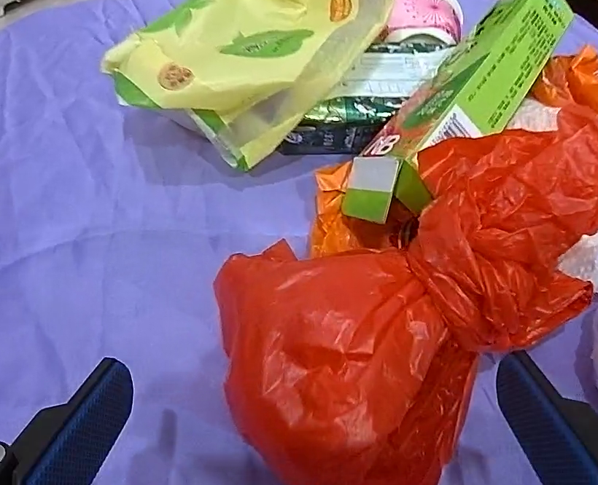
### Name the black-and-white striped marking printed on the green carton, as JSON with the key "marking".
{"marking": "barcode"}

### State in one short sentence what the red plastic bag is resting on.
The red plastic bag is resting on a purple cloth.

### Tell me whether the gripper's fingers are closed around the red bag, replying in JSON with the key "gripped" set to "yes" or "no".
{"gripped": "no"}

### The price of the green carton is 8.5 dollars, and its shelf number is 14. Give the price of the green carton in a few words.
8.5 dollars

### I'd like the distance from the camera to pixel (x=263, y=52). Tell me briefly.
Approximately 19.1 cm.

